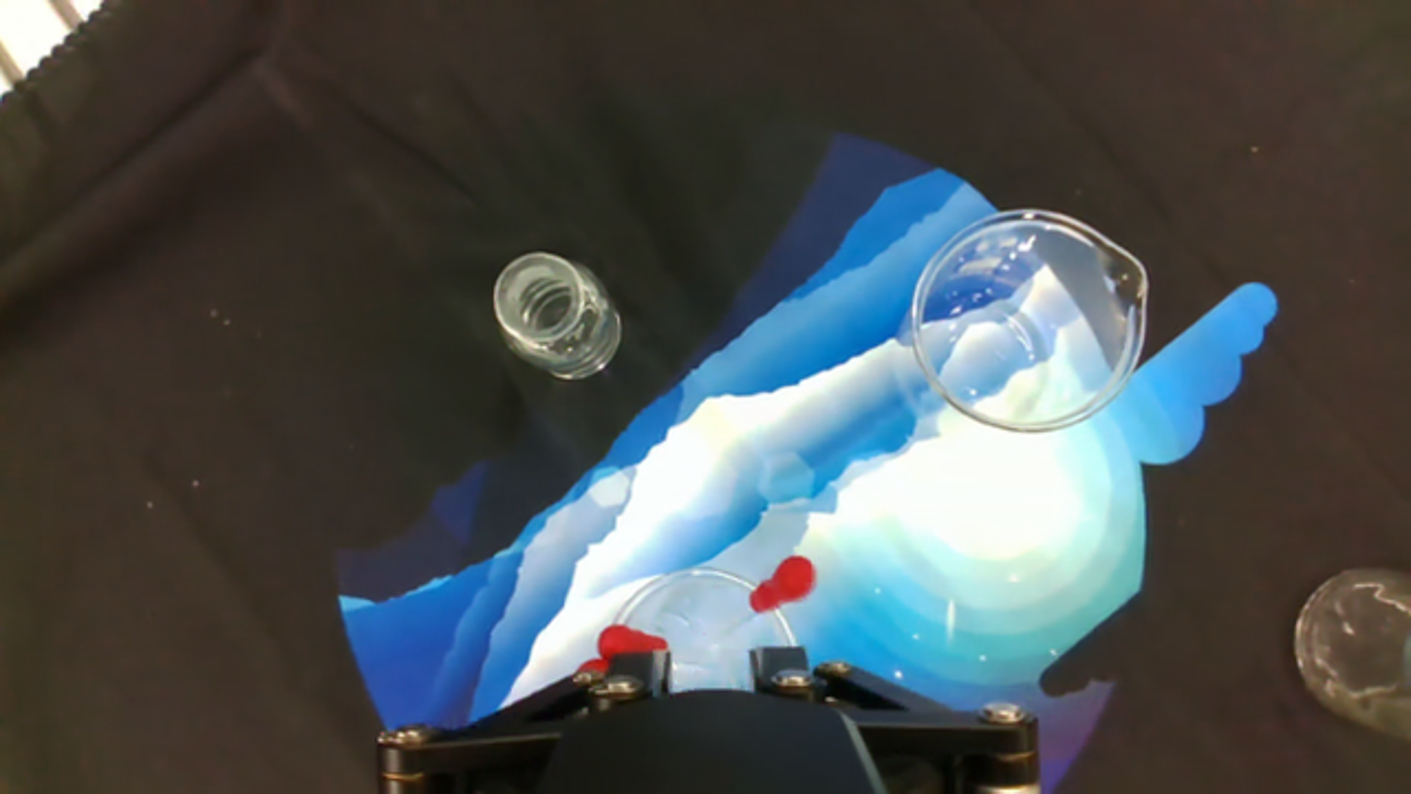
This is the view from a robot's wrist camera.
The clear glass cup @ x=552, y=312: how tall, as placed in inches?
2.9
